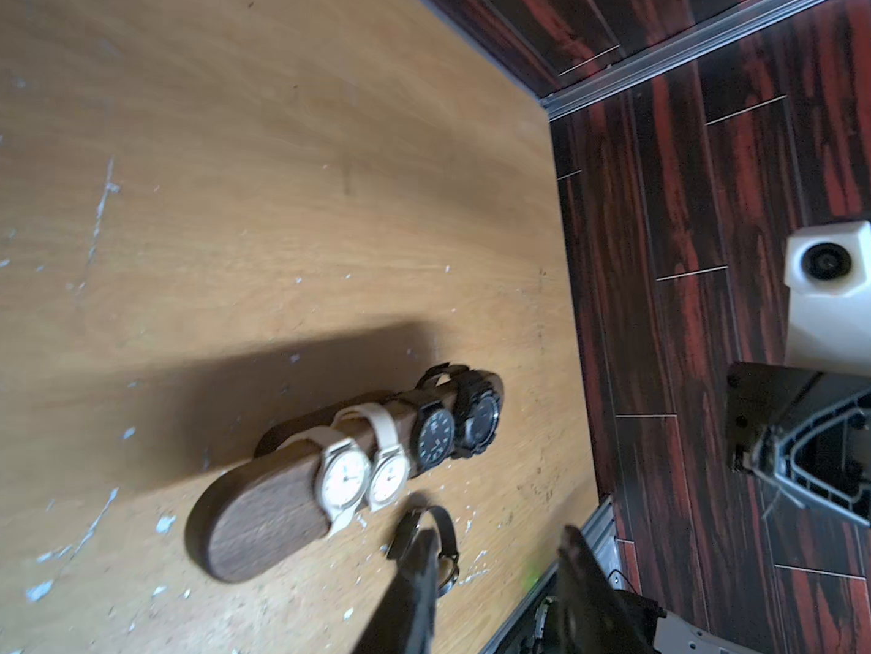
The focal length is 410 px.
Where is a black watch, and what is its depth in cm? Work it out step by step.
Position in the image: (433, 434)
Endpoints: (423, 391), (438, 464)
Size in the image = √((438 − 423)² + (464 − 391)²) = 75 px
Real size ≈ 5.2 cm
Distance from the camera = focal length × real size / size in the image = 410 × 5.2 / 75 = 28.4 cm
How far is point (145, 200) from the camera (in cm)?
24.8
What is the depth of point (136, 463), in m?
0.229
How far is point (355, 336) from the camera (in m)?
0.363
